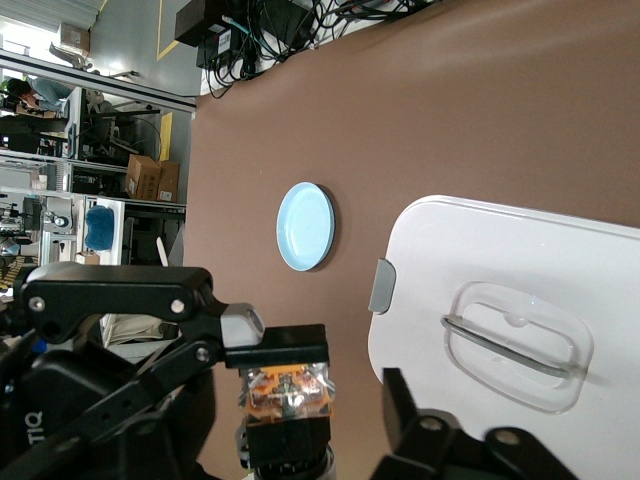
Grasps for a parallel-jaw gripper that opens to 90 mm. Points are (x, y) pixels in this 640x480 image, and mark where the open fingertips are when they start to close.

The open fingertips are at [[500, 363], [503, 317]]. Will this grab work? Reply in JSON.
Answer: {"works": true}

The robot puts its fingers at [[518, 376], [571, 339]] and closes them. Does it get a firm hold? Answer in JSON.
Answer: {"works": true}

